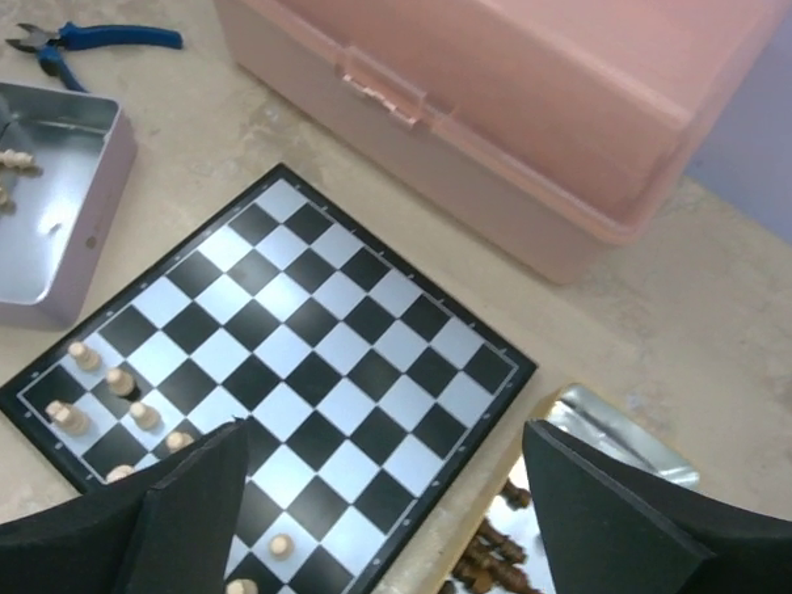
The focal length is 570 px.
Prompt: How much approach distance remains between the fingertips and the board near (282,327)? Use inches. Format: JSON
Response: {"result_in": 8.7}

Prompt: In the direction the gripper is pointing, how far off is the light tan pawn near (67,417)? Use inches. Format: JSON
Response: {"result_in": 5.1}

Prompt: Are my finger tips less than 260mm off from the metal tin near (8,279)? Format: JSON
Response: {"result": false}

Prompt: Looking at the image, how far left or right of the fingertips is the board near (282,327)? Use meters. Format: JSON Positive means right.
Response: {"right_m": -0.082}

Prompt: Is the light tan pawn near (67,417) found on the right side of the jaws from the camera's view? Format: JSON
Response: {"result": false}

